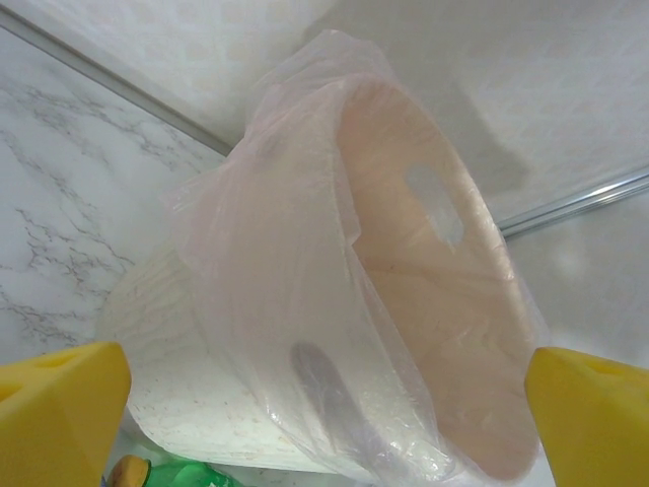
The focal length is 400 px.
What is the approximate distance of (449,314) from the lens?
0.38 metres

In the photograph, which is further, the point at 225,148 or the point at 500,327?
the point at 225,148

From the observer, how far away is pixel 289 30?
0.44m

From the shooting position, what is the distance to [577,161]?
66.3 cm

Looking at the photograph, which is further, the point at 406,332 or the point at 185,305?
the point at 406,332

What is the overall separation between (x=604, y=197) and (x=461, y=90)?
0.41m

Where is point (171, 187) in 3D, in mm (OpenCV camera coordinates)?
(-182, -66, 475)

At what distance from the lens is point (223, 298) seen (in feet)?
0.64

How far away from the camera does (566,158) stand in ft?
2.14

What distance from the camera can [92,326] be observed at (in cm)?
35.6

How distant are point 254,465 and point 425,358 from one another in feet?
0.58

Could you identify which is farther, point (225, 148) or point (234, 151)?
point (225, 148)

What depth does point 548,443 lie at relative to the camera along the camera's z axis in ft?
0.29

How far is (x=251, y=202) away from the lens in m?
0.19

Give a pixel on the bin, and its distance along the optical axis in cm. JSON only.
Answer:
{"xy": [303, 303], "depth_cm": 17.3}

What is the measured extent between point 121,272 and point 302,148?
29.0cm

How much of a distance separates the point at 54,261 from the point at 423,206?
342mm

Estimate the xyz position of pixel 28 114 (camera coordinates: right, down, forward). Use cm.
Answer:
(-28.3, -12.3, 37.8)
